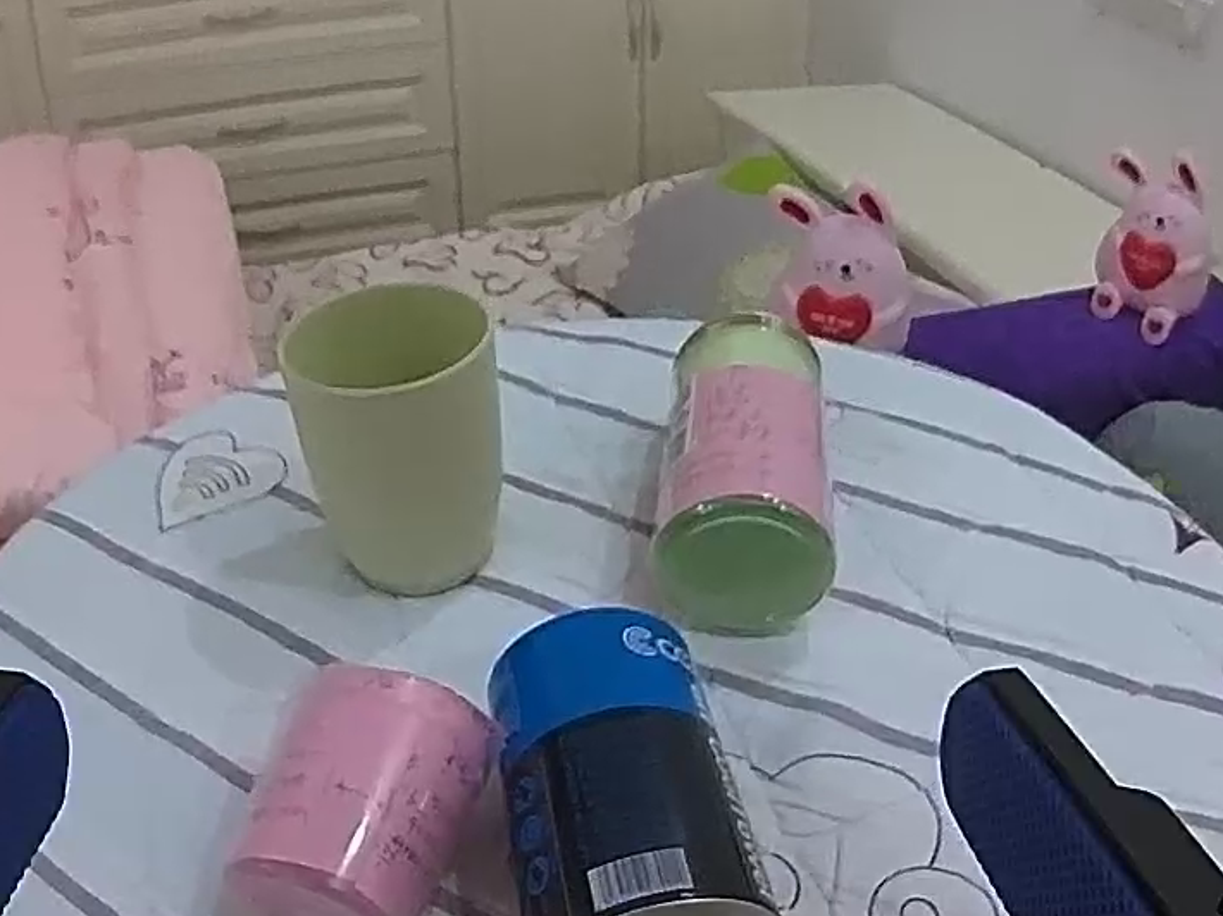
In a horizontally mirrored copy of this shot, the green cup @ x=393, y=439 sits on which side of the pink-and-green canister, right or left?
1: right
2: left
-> 1
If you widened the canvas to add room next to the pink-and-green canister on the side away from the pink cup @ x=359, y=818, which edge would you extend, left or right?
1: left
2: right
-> 2
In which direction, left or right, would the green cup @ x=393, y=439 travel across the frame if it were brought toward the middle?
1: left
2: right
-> 2
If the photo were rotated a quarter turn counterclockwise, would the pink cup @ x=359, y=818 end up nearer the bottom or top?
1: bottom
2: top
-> 1
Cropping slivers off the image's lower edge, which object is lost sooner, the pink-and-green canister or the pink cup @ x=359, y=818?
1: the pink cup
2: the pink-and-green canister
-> 1
